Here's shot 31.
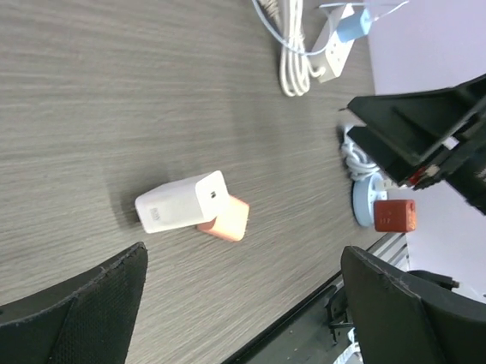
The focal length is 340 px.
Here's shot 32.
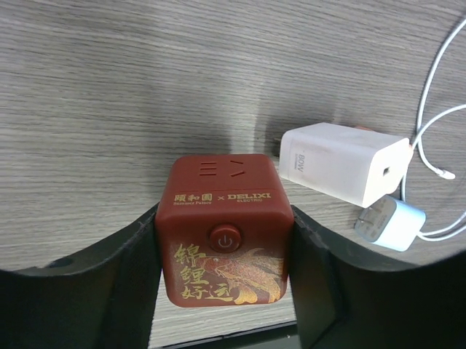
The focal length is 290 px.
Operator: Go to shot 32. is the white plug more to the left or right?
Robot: right
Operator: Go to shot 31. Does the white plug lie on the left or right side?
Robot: right
